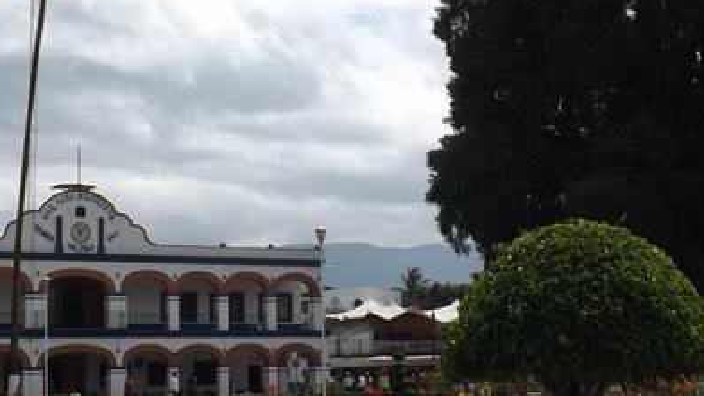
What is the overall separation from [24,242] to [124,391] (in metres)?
7.30

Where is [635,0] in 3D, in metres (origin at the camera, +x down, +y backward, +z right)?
(-6.93, -48.03, 9.95)

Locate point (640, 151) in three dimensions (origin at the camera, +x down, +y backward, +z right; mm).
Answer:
(-1534, -45006, 9469)

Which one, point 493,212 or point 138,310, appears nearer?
point 493,212

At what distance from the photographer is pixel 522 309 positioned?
11.7m

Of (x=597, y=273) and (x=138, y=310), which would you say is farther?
(x=138, y=310)

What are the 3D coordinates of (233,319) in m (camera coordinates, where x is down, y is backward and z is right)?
(5.43, -61.09, -5.28)

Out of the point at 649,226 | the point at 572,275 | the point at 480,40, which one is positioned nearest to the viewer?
the point at 572,275

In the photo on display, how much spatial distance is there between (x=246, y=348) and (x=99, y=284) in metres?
7.40

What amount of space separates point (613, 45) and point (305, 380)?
2290cm

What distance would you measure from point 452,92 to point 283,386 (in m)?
14.9

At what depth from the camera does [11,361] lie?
4677 cm

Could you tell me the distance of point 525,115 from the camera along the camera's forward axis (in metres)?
51.2

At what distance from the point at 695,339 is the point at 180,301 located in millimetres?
48954

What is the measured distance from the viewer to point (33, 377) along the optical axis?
178ft

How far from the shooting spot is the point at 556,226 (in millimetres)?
12608

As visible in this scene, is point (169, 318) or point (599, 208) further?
point (169, 318)

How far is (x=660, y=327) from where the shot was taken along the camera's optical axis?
11.7 metres

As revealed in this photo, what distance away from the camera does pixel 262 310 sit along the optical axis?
202 ft

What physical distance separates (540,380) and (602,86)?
3833cm

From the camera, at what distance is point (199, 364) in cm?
6018

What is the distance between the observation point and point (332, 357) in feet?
231

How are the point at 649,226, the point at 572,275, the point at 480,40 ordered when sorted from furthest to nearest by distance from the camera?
the point at 480,40, the point at 649,226, the point at 572,275
